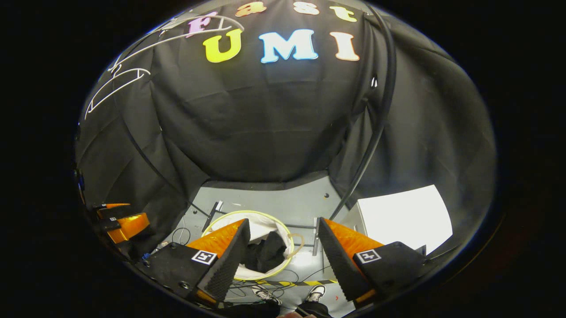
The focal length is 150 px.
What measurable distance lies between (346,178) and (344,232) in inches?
41.96

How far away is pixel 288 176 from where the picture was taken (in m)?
1.200

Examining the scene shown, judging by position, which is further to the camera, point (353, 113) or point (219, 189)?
point (219, 189)

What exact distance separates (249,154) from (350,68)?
98.5 cm

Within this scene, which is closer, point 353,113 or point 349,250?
point 349,250

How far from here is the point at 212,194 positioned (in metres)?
1.167

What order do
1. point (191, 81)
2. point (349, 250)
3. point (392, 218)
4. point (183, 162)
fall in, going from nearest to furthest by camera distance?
1. point (349, 250)
2. point (392, 218)
3. point (191, 81)
4. point (183, 162)

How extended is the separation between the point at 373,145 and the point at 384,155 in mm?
656

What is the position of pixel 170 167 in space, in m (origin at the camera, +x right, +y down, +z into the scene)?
(-0.939, 0.051, 0.889)

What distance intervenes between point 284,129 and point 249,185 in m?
0.679

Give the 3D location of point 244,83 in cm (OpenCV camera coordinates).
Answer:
(-23.2, -52.4, 68.6)

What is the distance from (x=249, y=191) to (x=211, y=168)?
40.5cm

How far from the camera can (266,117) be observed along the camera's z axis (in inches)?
32.72

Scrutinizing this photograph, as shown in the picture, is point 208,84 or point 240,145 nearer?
point 208,84

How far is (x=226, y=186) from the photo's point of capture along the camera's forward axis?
125.0 cm

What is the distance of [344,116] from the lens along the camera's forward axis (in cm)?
89.6

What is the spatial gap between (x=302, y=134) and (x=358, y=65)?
69.9cm

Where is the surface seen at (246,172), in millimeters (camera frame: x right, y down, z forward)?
(-312, 91, 1123)

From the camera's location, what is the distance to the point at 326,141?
1020mm

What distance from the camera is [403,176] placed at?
612mm

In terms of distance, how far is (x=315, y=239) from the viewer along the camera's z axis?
78.5cm

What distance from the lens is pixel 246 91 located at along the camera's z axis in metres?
0.717

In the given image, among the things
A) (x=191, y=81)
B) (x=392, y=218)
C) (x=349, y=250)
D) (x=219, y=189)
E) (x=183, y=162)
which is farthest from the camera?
(x=219, y=189)
